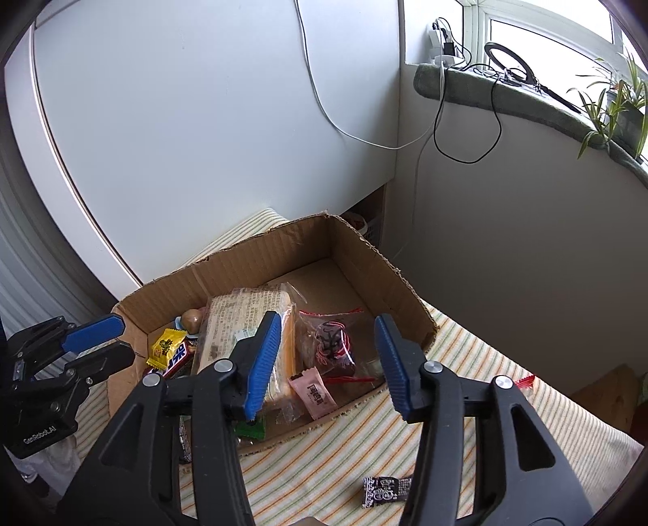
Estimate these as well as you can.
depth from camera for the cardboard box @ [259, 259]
0.250 m.
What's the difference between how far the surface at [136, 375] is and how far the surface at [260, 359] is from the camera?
0.087 m.
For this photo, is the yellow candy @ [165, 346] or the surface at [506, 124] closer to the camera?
The yellow candy @ [165, 346].
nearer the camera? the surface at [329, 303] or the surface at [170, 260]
The surface at [329, 303].
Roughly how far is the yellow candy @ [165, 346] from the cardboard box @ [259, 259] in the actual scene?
0.130 m.
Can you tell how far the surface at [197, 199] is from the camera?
0.291 m.
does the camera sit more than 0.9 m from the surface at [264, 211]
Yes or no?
No.
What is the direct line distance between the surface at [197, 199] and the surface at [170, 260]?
0.093 m.
